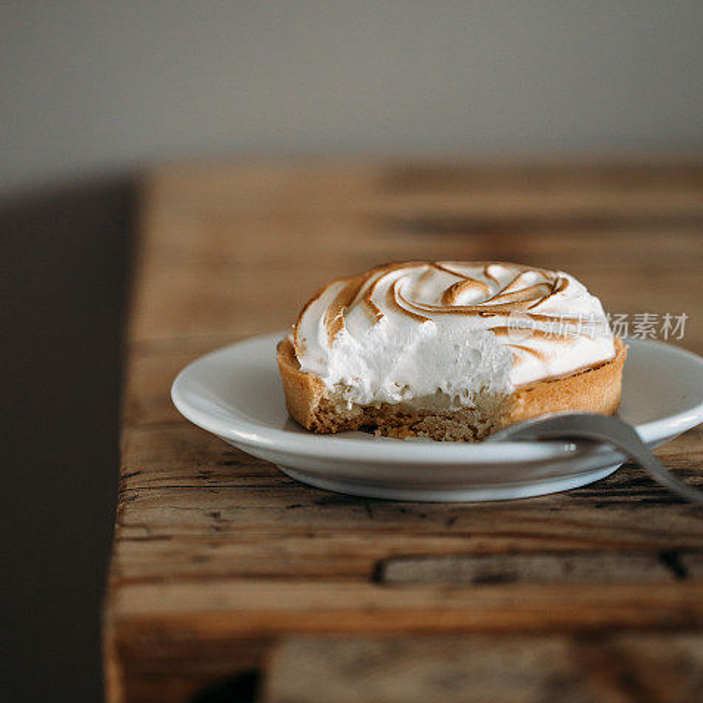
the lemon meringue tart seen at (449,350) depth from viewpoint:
472 mm
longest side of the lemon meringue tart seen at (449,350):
100 mm
